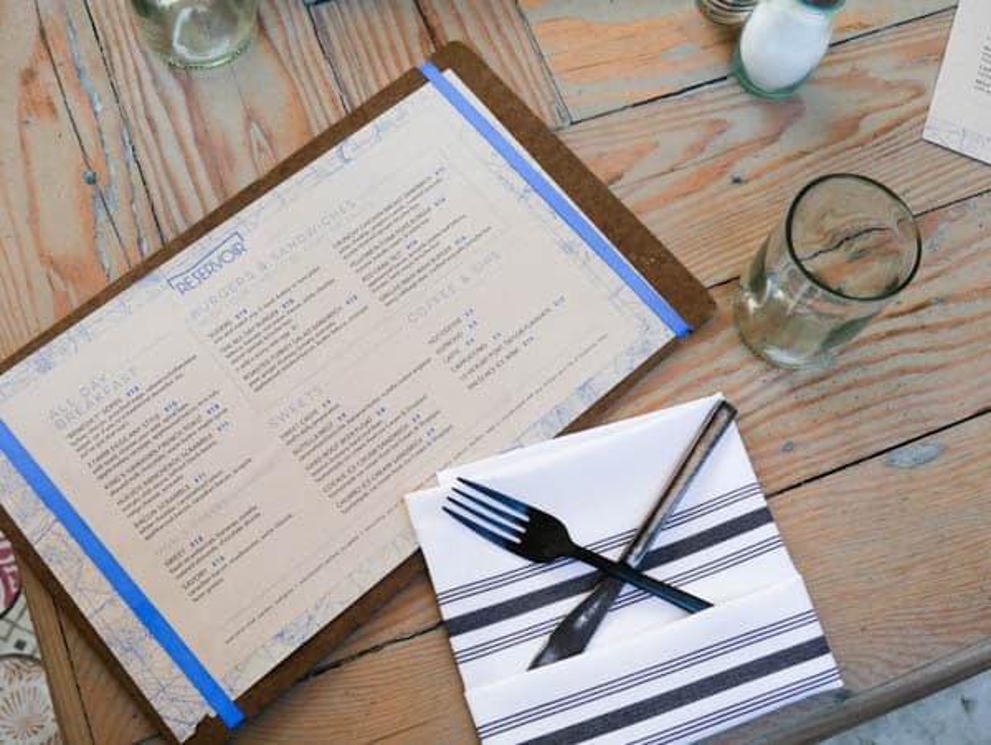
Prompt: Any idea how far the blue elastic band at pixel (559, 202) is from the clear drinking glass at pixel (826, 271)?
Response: approx. 0.17 m

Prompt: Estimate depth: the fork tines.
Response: approx. 0.74 m

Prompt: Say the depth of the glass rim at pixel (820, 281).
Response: approx. 0.75 m

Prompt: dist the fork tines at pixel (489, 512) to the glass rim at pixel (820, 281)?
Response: approx. 0.23 m

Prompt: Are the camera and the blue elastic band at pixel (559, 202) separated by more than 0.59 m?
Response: yes

